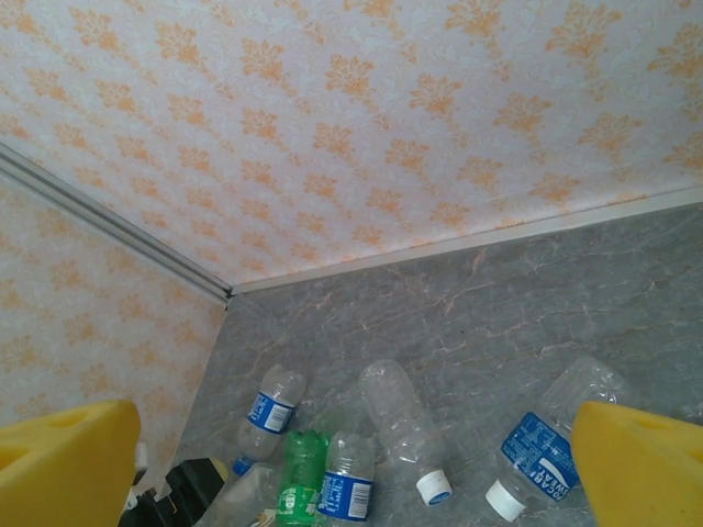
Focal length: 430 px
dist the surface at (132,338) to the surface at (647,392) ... 0.804m
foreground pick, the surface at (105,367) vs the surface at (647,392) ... the surface at (647,392)
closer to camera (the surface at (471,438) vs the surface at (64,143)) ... the surface at (471,438)
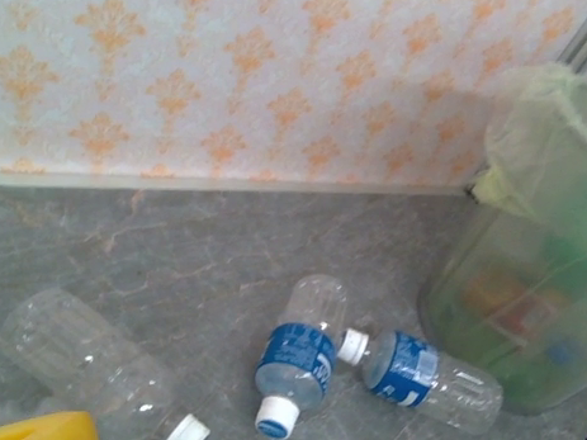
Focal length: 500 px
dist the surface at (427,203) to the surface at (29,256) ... 0.550m
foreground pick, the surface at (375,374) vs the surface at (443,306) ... the surface at (375,374)
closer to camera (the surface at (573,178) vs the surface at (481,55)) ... the surface at (573,178)
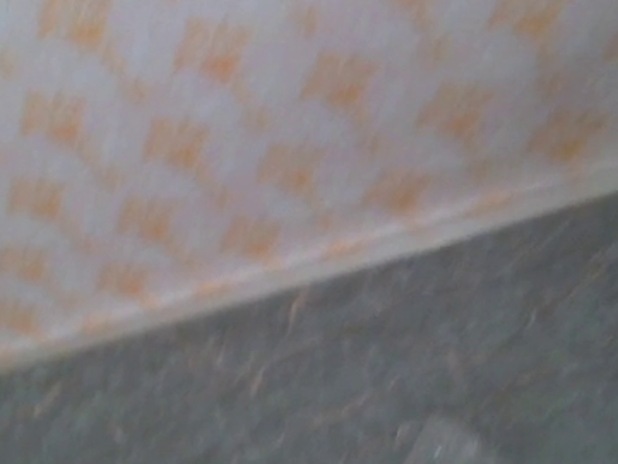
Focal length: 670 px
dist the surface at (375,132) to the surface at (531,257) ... 0.156m
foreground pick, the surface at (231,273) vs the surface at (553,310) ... the surface at (553,310)
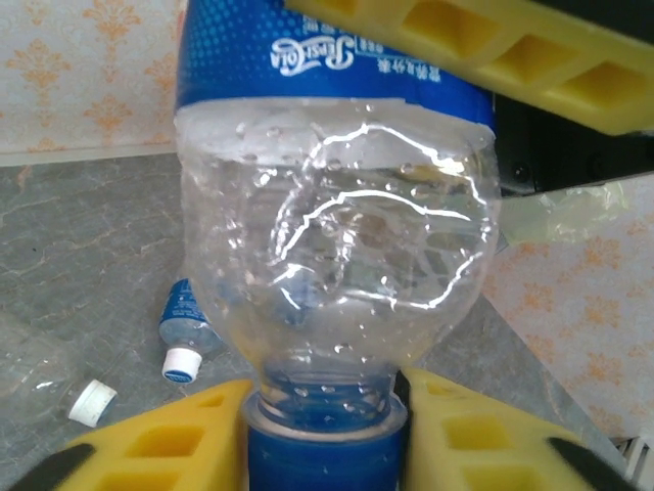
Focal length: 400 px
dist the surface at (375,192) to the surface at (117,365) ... 0.381m
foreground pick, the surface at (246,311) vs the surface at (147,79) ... the surface at (246,311)
